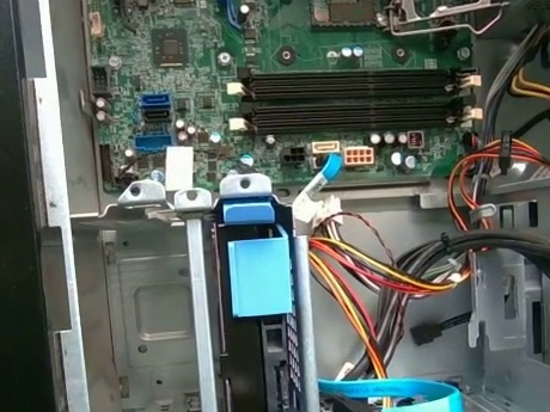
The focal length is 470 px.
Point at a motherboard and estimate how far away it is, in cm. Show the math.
Location: (266, 73)
Endpoints: (92, 83), (472, 71)
Span in pixels = √((472 - 92)² + (83 - 71)²) = 380 px
True span ≈ 23.5 cm
Depth = focal length × true span / span in pixels = 470 × 23.5 / 380 = 29.1 cm
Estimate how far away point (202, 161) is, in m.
0.292
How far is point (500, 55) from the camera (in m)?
0.319
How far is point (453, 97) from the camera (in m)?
0.303
